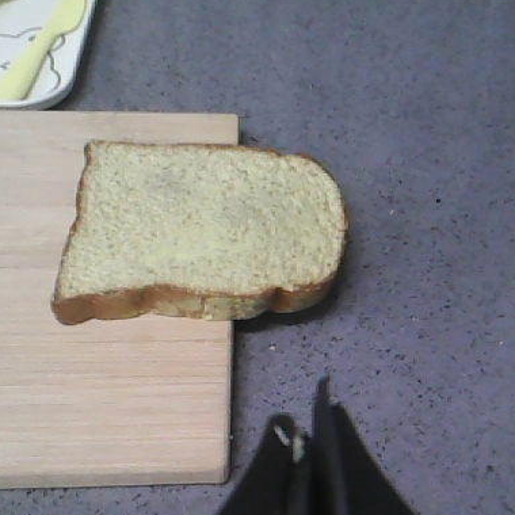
Please work out how wide the plain bread near (202, 229) is. [metres]
Answer: roughly 0.140 meters
